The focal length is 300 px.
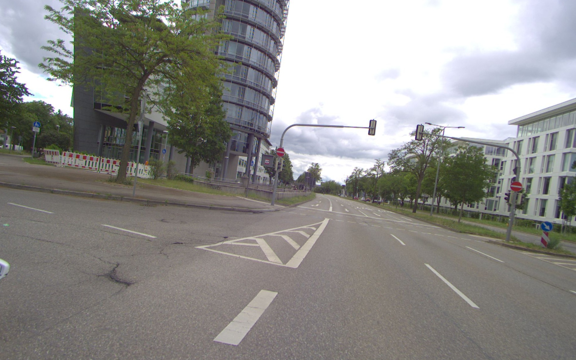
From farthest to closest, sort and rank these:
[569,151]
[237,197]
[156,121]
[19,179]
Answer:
[569,151]
[156,121]
[237,197]
[19,179]

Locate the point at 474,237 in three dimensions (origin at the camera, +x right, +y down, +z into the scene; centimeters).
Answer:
(1107, 327, 1756)

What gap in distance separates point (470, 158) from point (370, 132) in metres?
10.5

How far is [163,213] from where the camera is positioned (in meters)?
9.94

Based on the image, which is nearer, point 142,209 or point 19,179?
point 142,209

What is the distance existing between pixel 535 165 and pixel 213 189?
56.5 m

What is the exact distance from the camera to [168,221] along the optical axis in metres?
8.55

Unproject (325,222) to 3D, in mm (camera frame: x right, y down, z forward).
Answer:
(1824, 2020, 14657)

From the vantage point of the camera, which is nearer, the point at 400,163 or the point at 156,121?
the point at 156,121

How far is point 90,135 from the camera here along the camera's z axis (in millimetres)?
32753

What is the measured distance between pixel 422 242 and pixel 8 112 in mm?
43573

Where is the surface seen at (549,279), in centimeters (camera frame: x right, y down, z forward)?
(668, 246, 754)

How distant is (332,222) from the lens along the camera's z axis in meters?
15.1

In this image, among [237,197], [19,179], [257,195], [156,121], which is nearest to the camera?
[19,179]

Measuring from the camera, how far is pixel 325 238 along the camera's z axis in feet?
31.3

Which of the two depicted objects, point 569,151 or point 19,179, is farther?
point 569,151

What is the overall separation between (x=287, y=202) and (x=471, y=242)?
1290 cm

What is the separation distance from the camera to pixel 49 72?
1486 cm

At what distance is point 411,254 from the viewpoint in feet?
28.3

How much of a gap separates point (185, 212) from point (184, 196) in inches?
178

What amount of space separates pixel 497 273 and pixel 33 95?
47819 millimetres

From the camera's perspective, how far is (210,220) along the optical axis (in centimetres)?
1016

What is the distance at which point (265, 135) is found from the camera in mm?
60594
